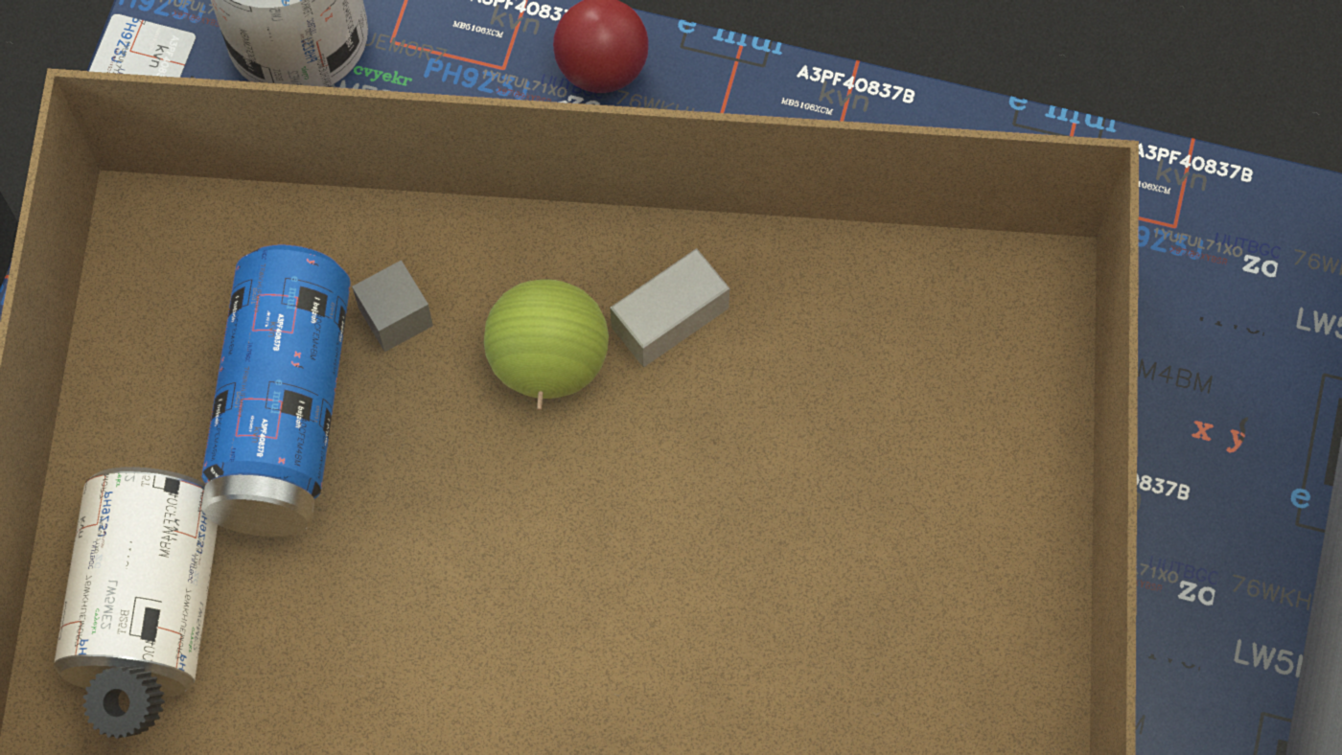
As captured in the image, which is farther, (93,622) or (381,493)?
(381,493)

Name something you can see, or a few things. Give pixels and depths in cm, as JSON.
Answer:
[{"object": "can", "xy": [137, 579], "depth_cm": 130.8}, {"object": "ball", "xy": [600, 45], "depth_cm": 145.1}]

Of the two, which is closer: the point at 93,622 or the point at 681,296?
the point at 93,622

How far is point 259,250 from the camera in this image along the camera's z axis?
4.498 feet

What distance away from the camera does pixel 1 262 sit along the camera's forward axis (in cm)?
216.1

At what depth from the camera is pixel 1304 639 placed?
4.511ft

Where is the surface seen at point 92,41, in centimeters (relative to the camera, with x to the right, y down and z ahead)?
(-57.7, -33.5, 248.0)

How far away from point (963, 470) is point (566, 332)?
9.45 inches

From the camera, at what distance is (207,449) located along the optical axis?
4.383 feet

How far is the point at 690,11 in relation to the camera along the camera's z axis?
2493 millimetres

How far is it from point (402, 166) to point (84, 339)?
8.22 inches

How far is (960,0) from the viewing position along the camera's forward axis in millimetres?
2498

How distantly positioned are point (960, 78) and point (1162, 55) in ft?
0.67

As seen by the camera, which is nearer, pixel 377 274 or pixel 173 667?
pixel 173 667

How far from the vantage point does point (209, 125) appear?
1410 millimetres

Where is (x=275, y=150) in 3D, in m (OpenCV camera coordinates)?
(-0.228, -0.131, 1.435)

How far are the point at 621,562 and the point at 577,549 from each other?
26 mm

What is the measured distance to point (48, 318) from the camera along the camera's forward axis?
54.69 inches
